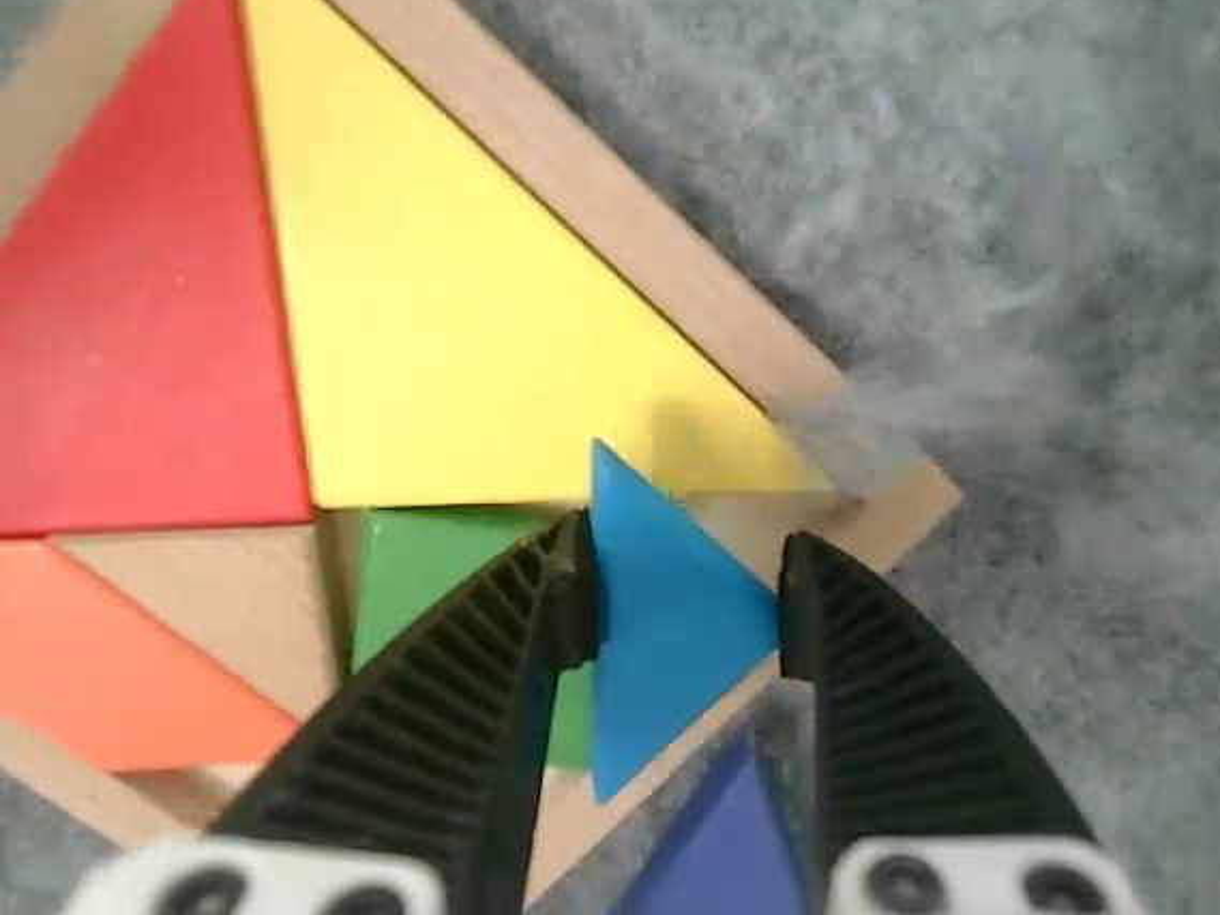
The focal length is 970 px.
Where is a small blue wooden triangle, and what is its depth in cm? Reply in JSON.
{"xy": [655, 639], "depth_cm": 11.9}
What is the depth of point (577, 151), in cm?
11.9
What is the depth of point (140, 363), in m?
0.122
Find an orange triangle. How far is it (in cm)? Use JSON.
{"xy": [108, 669], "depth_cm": 13.3}
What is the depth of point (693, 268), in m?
0.123
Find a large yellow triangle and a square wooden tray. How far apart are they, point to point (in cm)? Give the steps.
Large yellow triangle: at (451, 294), depth ≈ 12.2 cm
Square wooden tray: at (625, 234), depth ≈ 12.2 cm
Offset across the image ≈ 2.3 cm
Depth offset = 12.2 − 12.2 = 0.0 cm
Straight-line distance = √(offset across the image² + depth offset²) = √(2.3² + 0.0²) = 2.3 cm
